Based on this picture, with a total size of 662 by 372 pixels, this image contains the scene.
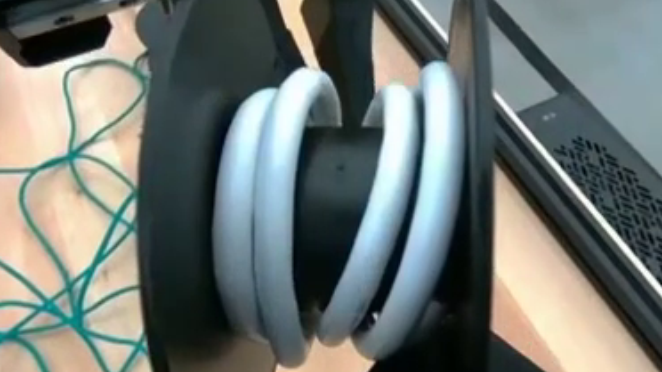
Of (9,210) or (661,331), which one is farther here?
(9,210)

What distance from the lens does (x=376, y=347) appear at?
0.083m

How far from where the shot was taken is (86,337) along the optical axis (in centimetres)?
30.1

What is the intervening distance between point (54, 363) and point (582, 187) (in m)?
0.539

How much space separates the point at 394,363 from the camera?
0.261 feet

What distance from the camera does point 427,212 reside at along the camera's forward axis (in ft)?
0.257

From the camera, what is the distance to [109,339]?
0.301 m

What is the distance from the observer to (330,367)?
296 mm

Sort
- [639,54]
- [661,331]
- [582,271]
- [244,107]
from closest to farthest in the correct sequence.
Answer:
[244,107] < [661,331] < [582,271] < [639,54]

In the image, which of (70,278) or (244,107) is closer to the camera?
(244,107)

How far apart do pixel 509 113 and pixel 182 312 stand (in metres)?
0.361

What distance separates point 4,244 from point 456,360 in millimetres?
323

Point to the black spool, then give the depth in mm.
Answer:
(203,218), 88 mm

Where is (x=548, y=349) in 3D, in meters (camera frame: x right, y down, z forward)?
(0.123, 0.092, 0.308)

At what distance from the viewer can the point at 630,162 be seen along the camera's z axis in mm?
652

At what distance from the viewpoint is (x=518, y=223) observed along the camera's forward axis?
36.2 cm

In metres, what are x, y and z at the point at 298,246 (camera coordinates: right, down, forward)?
(-0.005, 0.009, 0.088)
